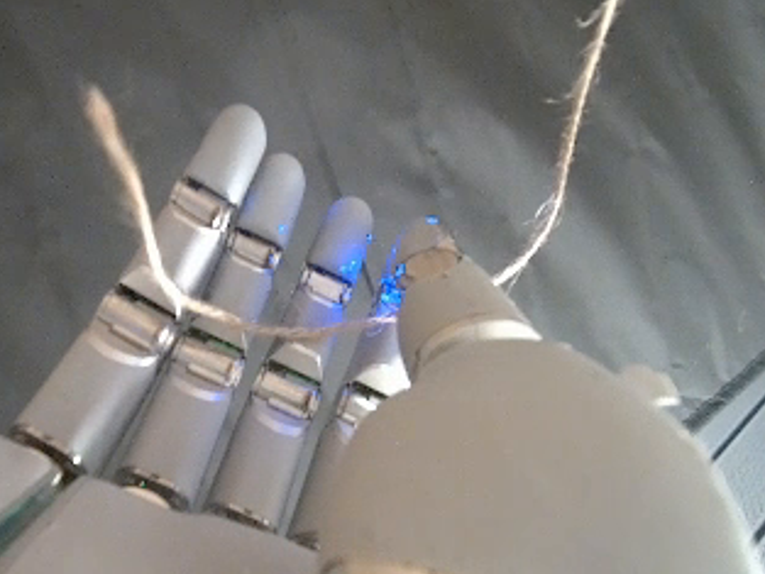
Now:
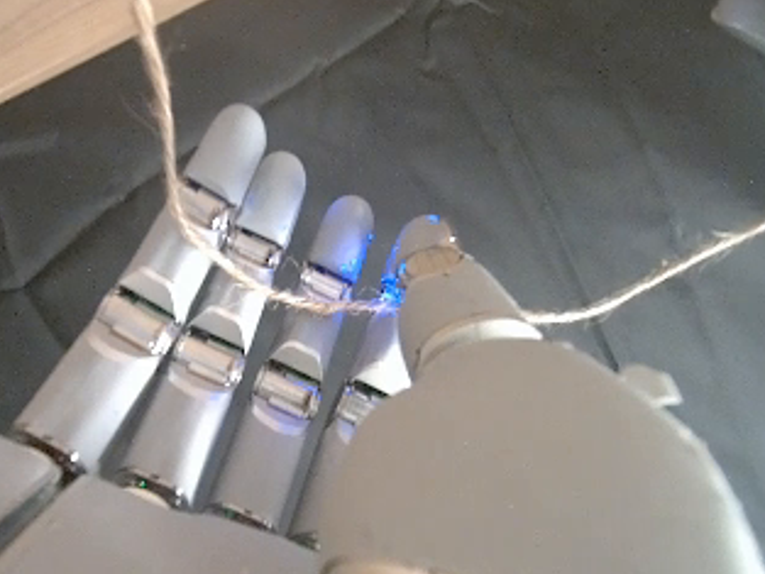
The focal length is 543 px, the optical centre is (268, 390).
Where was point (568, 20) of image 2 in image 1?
out of view
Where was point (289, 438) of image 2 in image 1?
moved
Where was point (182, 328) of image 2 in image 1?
moved
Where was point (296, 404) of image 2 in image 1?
moved
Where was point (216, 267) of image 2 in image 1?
moved
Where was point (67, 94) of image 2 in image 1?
out of view
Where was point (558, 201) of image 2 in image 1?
[312, 65]
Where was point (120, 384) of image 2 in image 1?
moved
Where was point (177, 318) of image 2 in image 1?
moved
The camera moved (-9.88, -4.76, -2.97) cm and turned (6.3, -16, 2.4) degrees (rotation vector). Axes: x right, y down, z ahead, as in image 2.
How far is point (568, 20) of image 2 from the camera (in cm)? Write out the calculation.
Match in image 1: out of view, so can't triangulate
Depth by eye ~ 46.0 cm
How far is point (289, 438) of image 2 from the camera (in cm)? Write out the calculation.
Match in image 1: it moved, so can't triangulate
Depth by eye ~ 11.7 cm
